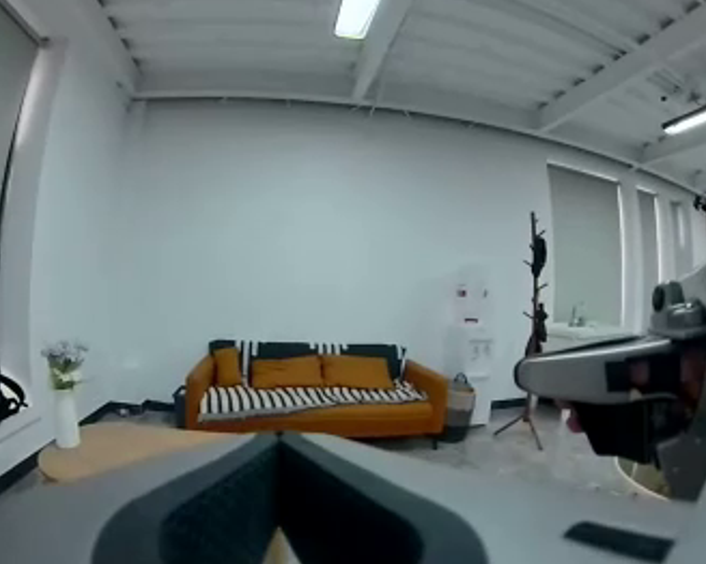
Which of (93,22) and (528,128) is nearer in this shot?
(93,22)

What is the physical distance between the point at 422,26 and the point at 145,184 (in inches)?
96.60

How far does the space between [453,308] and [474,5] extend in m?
2.29

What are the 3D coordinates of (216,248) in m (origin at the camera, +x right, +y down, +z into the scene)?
(-1.076, -0.271, 2.414)

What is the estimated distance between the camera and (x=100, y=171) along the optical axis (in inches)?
71.56

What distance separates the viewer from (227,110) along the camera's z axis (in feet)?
8.03

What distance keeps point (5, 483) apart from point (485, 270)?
3.56 meters

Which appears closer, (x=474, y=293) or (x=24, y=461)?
(x=24, y=461)

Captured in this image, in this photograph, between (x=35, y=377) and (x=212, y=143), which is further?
(x=212, y=143)

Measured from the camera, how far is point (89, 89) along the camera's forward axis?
1.51 meters

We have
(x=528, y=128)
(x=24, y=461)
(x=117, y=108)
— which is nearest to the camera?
(x=24, y=461)

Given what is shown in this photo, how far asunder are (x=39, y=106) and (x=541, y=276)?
4282 millimetres

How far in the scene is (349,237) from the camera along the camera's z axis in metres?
2.70

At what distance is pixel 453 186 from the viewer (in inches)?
116.36

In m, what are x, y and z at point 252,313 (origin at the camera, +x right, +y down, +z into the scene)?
(-0.788, 0.253, 2.491)

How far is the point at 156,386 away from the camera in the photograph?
2.26 meters

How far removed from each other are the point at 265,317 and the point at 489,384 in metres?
1.94

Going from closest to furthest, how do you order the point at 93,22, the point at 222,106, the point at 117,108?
1. the point at 93,22
2. the point at 117,108
3. the point at 222,106

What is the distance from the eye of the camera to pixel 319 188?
8.657 ft

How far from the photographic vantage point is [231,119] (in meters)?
2.46

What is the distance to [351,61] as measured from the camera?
2.34 metres

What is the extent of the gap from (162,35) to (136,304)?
83.56 inches

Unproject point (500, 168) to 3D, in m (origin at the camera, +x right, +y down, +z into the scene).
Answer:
(1.472, -1.083, 3.105)
